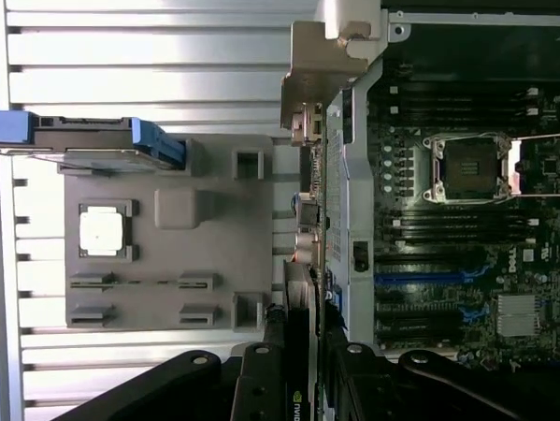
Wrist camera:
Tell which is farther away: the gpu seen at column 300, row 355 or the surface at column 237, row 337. The surface at column 237, row 337.
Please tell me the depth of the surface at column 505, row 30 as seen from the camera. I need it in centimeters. 24.7 cm.
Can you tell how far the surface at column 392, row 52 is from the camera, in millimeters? 301 mm.
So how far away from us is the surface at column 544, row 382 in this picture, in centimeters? 37.0 cm.
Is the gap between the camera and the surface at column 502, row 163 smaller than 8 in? No.
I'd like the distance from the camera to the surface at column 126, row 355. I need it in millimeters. 401 mm.
